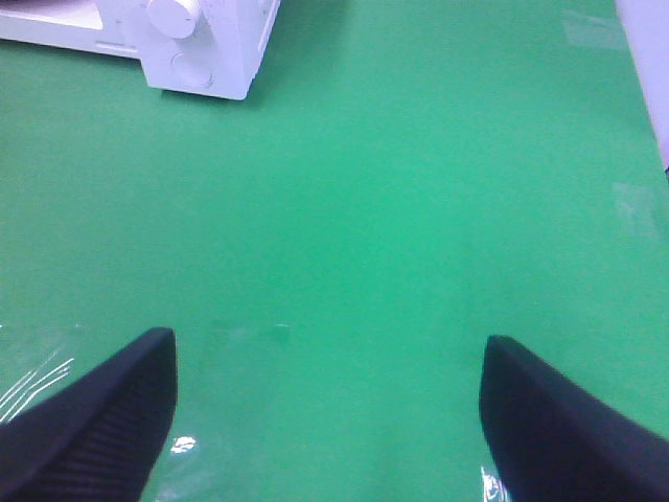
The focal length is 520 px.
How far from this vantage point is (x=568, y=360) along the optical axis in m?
0.388

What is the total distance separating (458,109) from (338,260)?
8.24 inches

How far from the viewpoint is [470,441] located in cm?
35.2

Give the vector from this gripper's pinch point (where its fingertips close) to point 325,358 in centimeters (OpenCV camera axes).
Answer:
(-0.7, 5.9, 25.4)

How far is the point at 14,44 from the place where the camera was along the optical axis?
1.661 feet

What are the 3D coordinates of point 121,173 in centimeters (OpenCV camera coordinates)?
(-17.9, -4.9, 44.3)

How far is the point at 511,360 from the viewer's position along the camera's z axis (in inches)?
4.10

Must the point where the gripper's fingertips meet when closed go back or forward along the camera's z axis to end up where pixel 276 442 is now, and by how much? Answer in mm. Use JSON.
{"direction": "forward", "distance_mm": 222}

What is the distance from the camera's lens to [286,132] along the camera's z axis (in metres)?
0.480

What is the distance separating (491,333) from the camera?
1.295 feet

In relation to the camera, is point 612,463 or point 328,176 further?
point 328,176

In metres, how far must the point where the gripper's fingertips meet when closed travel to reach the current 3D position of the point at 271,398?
0.254

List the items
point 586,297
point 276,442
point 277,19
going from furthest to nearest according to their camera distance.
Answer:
point 277,19 > point 586,297 > point 276,442

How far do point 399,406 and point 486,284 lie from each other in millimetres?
121

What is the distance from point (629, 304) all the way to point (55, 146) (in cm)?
48.9

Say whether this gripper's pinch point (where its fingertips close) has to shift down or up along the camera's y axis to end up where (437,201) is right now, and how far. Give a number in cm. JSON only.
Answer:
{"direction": "up", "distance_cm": 5.7}

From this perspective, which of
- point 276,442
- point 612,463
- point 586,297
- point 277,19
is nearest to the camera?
point 612,463

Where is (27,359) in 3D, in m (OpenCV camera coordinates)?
(-0.209, 0.087, 0.360)

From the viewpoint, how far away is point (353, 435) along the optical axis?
13.71 inches

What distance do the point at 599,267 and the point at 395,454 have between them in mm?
230

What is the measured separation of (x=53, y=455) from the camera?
66mm

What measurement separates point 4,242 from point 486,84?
17.85 inches

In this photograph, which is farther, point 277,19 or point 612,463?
point 277,19

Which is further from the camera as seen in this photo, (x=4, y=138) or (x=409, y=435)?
(x=4, y=138)

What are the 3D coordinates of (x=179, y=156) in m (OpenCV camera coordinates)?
(-0.135, -0.065, 0.457)

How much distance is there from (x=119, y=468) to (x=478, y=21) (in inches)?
23.47

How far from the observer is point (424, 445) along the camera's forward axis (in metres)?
0.349
